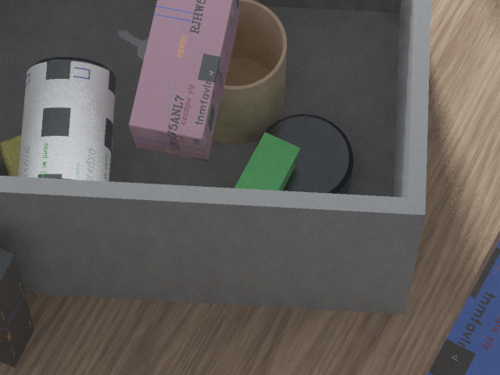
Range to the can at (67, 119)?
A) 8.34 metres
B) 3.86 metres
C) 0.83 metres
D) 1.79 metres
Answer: D
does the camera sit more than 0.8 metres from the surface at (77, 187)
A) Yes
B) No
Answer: A
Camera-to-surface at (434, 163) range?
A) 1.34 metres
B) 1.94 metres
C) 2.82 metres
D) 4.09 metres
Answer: B
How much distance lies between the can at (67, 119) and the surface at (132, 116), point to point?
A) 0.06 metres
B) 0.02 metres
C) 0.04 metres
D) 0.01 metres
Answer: A
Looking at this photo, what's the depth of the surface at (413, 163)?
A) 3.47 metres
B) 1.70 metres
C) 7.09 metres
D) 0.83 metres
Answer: B
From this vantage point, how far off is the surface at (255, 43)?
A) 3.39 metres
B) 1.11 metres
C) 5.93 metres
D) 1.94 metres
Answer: D
